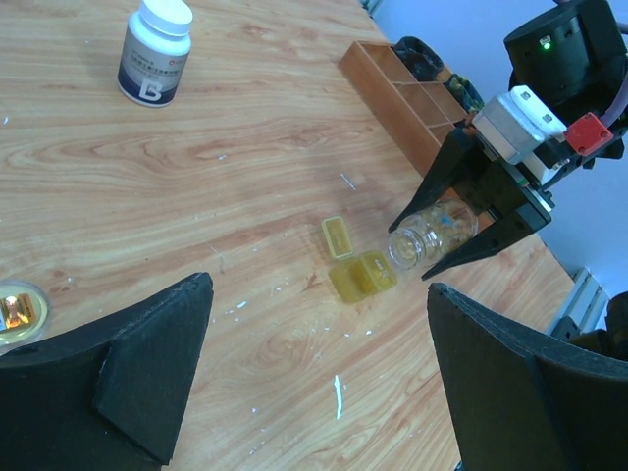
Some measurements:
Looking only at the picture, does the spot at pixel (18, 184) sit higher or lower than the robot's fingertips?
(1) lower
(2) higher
(2)
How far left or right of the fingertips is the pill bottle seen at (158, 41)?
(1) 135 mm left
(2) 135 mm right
(1)
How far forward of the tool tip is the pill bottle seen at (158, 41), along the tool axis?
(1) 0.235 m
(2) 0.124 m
(1)
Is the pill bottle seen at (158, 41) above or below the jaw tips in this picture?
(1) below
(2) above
(2)
